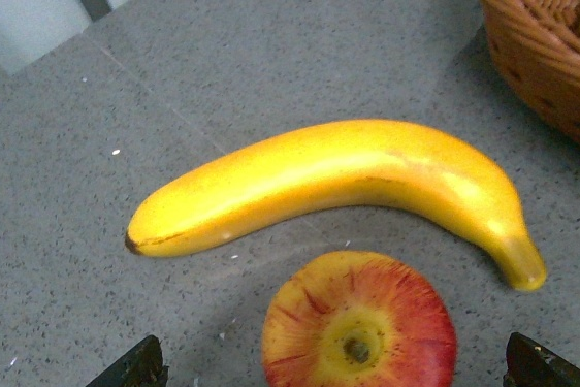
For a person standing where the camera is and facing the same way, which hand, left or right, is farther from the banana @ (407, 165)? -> left
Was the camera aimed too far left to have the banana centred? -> yes
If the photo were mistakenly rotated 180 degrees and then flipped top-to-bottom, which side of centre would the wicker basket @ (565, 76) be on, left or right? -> left
